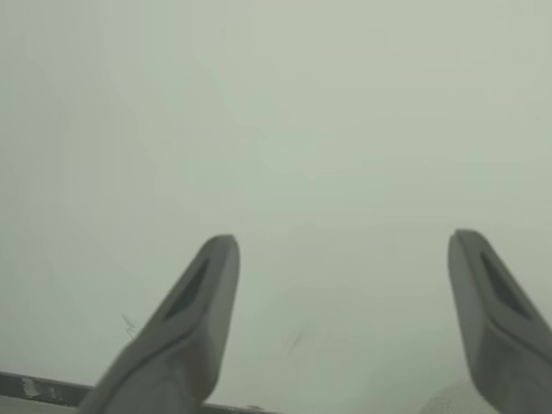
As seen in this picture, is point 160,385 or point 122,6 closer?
point 160,385

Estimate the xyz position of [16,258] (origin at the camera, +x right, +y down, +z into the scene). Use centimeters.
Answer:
(-41.0, 8.3, 86.9)

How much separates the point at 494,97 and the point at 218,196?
37.9 centimetres

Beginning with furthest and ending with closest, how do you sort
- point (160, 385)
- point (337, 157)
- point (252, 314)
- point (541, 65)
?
point (252, 314) → point (337, 157) → point (541, 65) → point (160, 385)

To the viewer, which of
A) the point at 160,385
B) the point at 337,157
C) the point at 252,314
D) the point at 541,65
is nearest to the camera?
the point at 160,385

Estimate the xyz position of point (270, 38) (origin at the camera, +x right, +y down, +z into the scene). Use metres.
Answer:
(-0.006, -0.204, 0.657)

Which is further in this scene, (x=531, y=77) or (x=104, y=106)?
(x=104, y=106)

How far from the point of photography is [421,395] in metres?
0.79

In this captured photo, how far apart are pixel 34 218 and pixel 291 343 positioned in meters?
0.43

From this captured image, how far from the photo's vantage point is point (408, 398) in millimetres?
796

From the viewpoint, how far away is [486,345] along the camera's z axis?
0.09m

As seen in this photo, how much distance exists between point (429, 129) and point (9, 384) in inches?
33.14

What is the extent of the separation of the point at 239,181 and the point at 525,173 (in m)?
0.37

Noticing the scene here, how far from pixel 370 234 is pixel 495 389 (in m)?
0.64

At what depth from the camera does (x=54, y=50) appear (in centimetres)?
73.2

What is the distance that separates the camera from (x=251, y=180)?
2.391 feet

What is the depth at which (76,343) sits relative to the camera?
0.90m

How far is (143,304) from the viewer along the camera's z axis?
2.772ft

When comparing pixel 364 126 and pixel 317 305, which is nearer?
pixel 364 126

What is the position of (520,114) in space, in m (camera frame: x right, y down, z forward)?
(0.289, -0.109, 0.616)

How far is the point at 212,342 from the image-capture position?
3.63 inches

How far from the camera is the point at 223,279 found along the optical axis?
0.10 meters

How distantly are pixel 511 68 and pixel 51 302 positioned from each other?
30.11 inches
